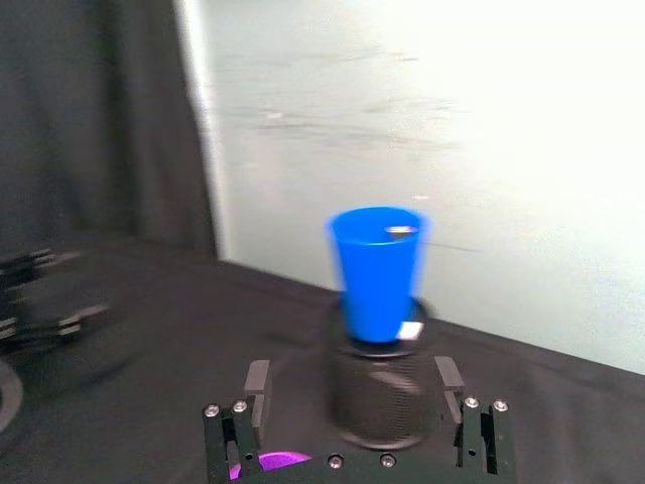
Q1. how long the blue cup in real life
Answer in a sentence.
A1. My estimate is 9.5 cm.

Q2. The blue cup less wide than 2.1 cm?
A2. No

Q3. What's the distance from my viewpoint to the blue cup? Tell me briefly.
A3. Depth: 29.0 cm.

